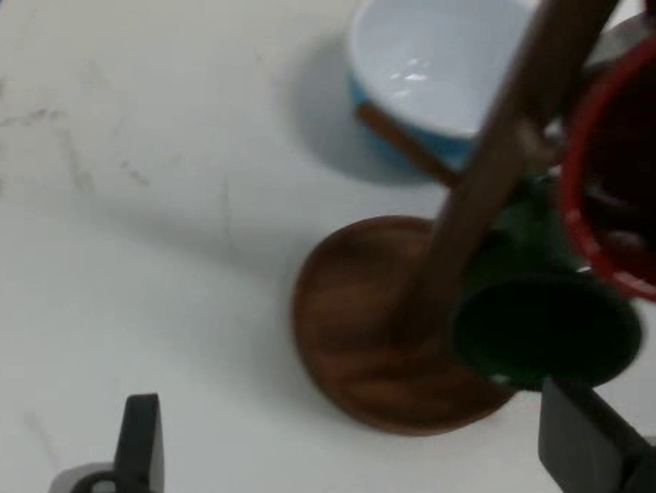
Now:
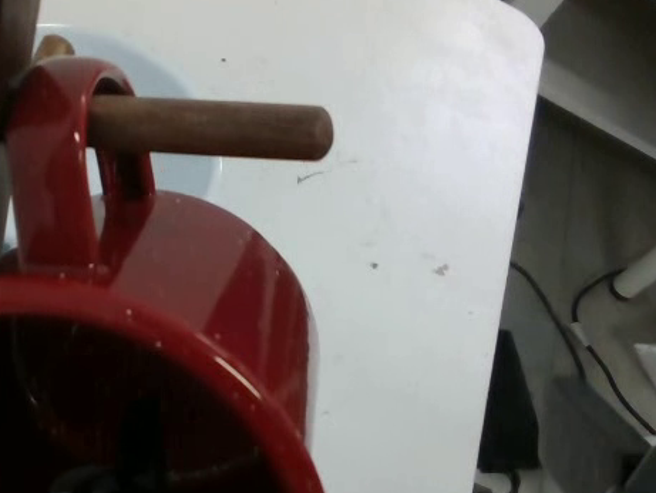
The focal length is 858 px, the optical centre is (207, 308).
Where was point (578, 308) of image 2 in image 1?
out of view
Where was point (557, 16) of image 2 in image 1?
out of view
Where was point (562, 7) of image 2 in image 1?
out of view
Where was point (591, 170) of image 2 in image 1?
out of view
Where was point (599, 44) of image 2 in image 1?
out of view
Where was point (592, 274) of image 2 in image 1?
out of view
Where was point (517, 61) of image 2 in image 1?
out of view
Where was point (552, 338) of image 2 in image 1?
out of view
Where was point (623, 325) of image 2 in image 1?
out of view
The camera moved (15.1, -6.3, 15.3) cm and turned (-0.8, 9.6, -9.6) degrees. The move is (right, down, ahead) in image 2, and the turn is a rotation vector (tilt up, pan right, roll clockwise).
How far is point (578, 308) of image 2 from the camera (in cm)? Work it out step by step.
Match in image 1: out of view, so can't triangulate
Depth by eye ≈ 132.5 cm
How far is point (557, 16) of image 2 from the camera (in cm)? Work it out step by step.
Match in image 1: out of view, so can't triangulate
Depth by eye ≈ 131.0 cm
